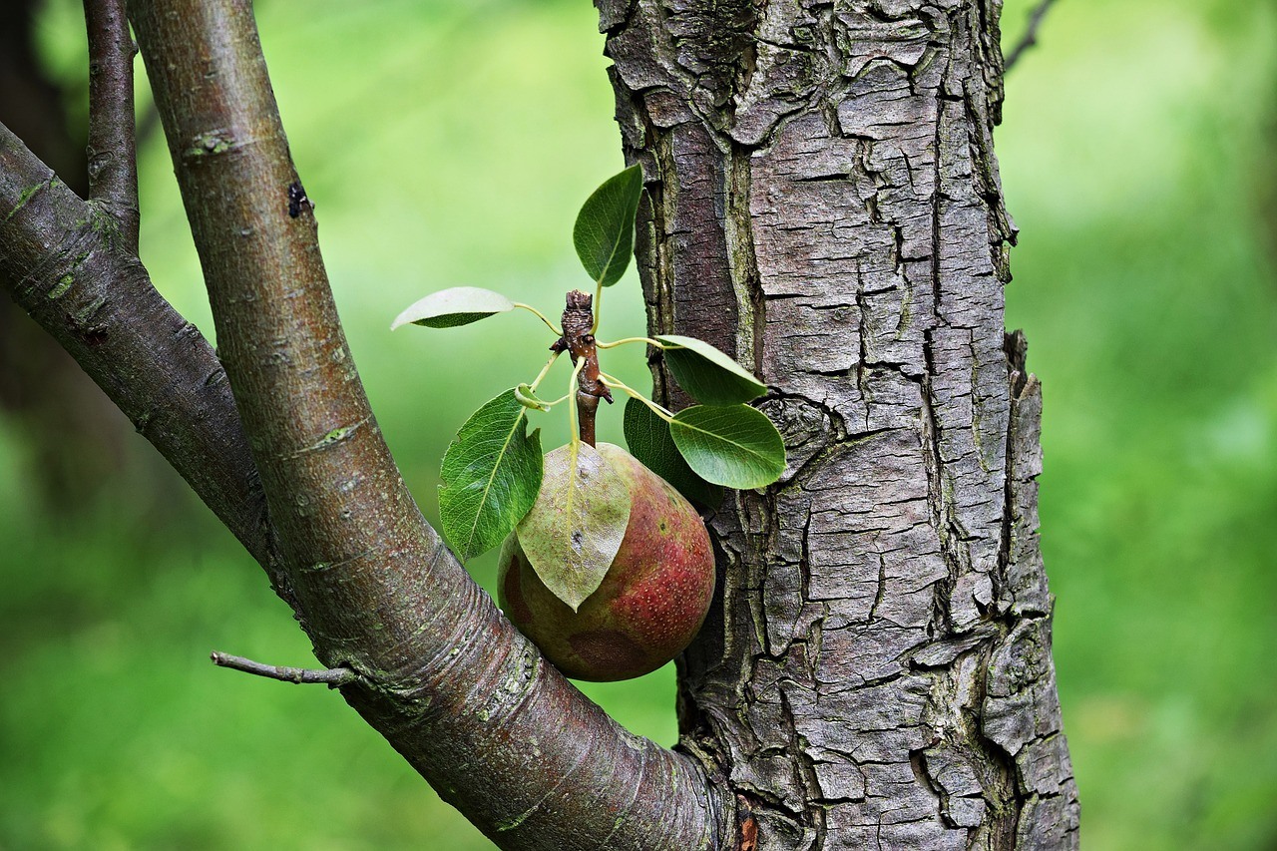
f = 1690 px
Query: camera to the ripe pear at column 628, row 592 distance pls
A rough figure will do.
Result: ~56 cm.
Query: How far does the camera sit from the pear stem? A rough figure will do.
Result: ~58 cm.
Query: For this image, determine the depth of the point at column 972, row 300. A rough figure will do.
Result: ~60 cm.
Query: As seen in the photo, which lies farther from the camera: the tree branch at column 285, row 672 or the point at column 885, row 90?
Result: The point at column 885, row 90.
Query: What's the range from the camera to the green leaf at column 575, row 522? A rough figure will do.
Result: ~56 cm.
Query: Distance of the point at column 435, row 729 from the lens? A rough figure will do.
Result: ~55 cm.
